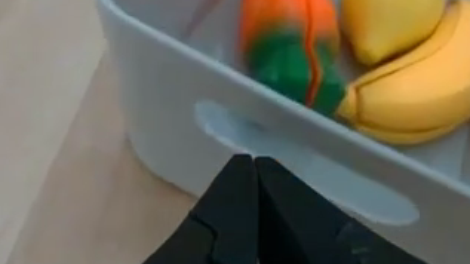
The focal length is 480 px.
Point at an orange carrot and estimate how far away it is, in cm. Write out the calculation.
Pixel: (283, 14)
Edge pixels: (238, 38), (336, 26)
Span in pixels = √((336 − 238)² + (38 − 26)²) = 99 px
Real span ≈ 3.8 cm
Distance = focal length × real span ÷ span in pixels = 480 × 3.8 ÷ 99 = 18.4 cm
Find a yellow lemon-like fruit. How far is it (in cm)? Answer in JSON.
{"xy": [398, 2], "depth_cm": 19.2}
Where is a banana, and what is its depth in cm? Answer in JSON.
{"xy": [433, 80], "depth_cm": 18.2}
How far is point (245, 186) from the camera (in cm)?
8.8
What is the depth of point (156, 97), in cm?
13.7
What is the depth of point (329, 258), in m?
0.063
